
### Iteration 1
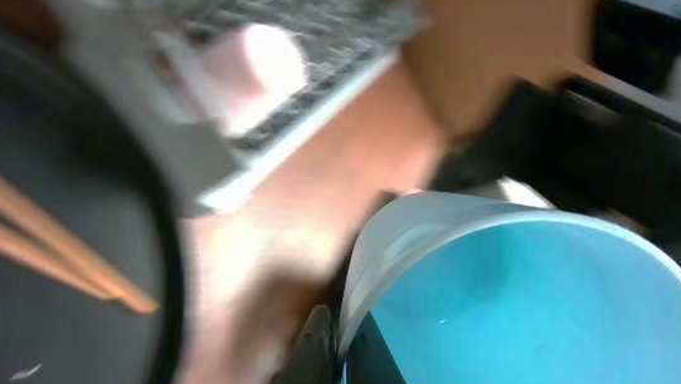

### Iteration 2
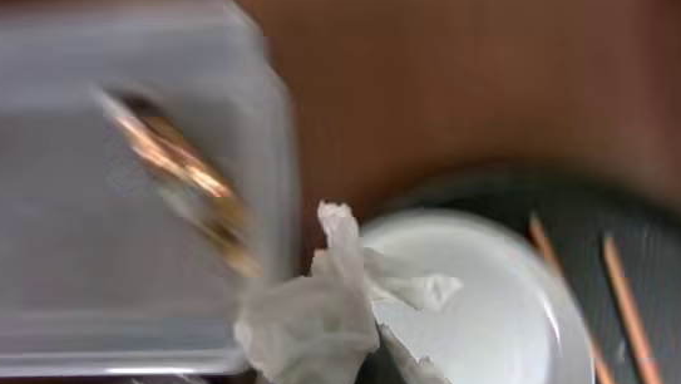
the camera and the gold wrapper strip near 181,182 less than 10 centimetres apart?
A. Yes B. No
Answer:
B
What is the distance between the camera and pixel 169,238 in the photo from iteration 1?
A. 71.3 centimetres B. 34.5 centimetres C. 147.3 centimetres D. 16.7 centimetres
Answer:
B
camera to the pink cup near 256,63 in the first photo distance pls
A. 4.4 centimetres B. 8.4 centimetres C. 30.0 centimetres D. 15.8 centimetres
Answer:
C
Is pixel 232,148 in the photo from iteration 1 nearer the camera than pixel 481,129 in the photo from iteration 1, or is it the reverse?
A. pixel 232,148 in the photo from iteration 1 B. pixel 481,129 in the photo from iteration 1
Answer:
B
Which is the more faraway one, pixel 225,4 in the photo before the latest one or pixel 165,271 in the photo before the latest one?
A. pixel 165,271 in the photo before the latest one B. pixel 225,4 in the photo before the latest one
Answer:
B
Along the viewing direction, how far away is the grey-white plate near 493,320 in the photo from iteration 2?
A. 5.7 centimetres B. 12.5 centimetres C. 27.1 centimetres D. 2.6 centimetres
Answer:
C
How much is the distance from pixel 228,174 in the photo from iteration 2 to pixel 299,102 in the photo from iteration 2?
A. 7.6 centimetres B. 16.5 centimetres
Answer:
A
